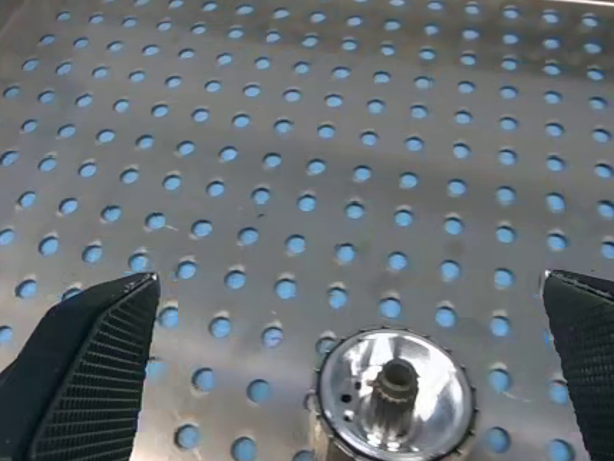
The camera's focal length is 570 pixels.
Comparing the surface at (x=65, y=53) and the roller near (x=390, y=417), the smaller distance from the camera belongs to the roller near (x=390, y=417).
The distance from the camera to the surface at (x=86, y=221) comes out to 205 millimeters.
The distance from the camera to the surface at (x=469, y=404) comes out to 138 millimeters.
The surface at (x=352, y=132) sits 230 millimeters from the camera.
